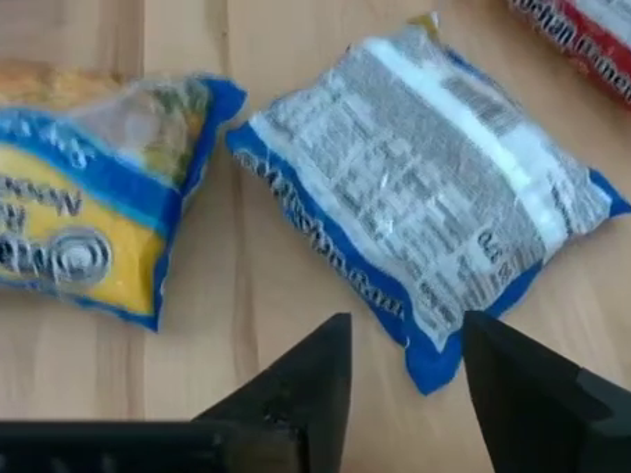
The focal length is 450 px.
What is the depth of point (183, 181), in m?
0.185
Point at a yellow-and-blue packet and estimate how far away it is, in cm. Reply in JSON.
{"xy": [63, 151], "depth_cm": 16.7}
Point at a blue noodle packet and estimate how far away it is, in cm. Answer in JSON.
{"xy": [430, 189], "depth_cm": 15.3}
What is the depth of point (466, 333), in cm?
10.1
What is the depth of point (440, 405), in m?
0.170
